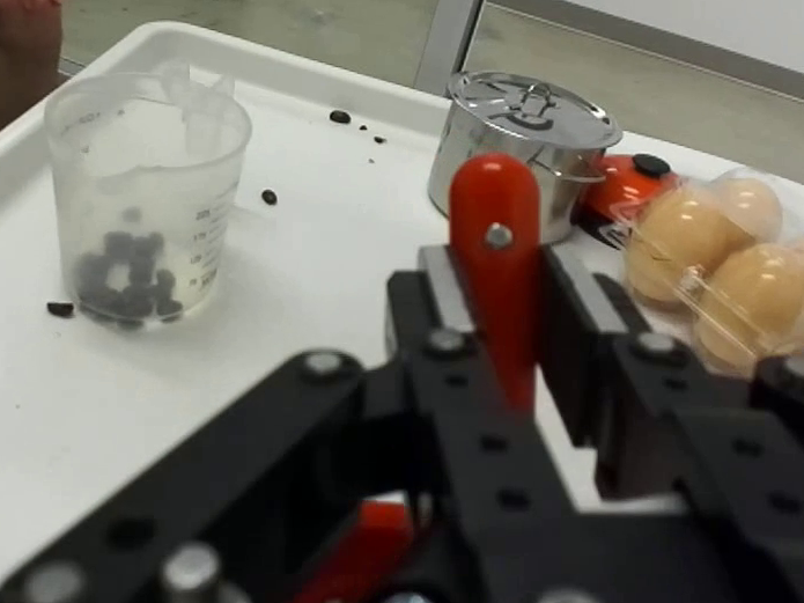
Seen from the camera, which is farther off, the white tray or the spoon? white tray
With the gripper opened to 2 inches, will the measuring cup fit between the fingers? no
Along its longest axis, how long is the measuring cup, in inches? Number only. 4.4
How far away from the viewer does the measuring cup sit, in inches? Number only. 12.5
